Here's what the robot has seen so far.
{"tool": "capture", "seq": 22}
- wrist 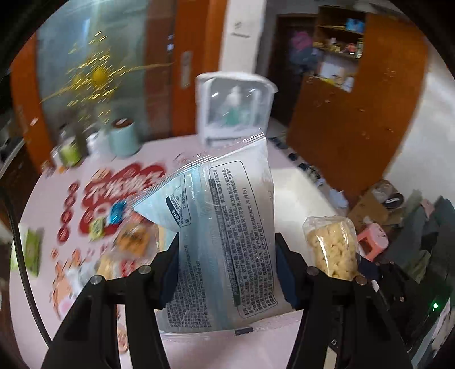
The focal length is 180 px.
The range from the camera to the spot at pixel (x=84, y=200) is 0.43 metres.
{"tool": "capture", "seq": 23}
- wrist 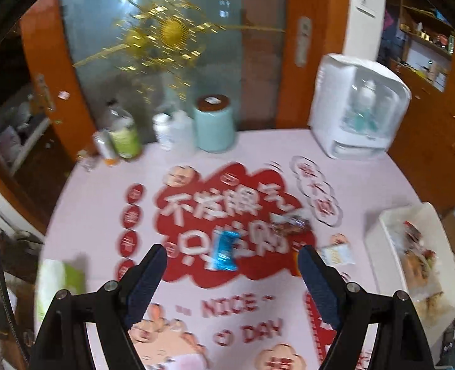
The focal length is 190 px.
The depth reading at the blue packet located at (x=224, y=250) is 0.33 metres.
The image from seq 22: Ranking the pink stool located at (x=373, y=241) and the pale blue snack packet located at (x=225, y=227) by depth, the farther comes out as the pink stool.
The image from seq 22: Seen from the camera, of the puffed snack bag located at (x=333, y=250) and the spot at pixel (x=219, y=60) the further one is the spot at pixel (x=219, y=60).
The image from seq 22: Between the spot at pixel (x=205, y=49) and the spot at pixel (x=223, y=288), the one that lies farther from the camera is the spot at pixel (x=205, y=49).
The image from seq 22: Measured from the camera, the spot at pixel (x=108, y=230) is 0.38 metres away.
